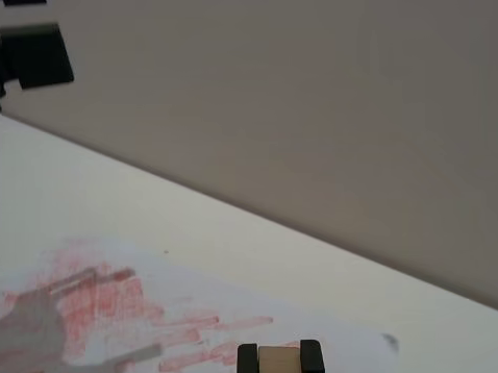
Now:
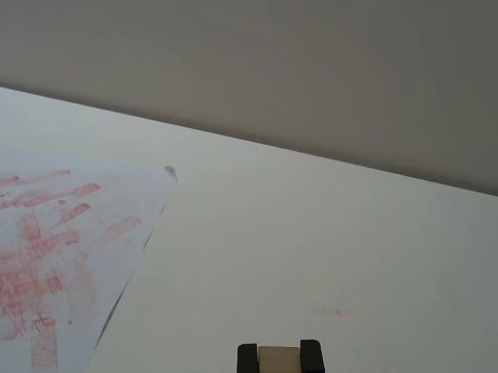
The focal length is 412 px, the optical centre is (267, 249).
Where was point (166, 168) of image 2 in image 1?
[384, 336]
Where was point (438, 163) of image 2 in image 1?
out of view
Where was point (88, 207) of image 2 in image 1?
out of view
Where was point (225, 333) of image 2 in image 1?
out of view
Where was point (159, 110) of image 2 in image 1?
[372, 251]
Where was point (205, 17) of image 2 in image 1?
[467, 167]
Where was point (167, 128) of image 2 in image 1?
[379, 274]
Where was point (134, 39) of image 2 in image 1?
[367, 177]
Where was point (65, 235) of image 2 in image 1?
out of view
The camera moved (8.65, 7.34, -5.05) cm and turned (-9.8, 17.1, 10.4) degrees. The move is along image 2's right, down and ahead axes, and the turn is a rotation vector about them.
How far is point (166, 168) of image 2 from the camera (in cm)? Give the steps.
Same point in image 1: (384, 336)
Lens distortion: small
Corrected for the turn = (384, 336) rotated by (9.8, -17.1, -10.4) degrees = (264, 252)
Shift in x = 264 - 166 = 98 px
Pixels from centre = 264 - 267 = -3 px
Depth = (focal length · move right - pixels from centre · move ahead) / shift = (412 · 8.65 - (-3) · (-5.05)) / 98 = (3563.8 - 15.15) / 98 = 3548.65 / 98 = 36.2 cm
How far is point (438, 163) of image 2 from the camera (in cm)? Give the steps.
Same point in image 1: out of view, so can't triangulate
Estimated depth ≈ 38.0 cm
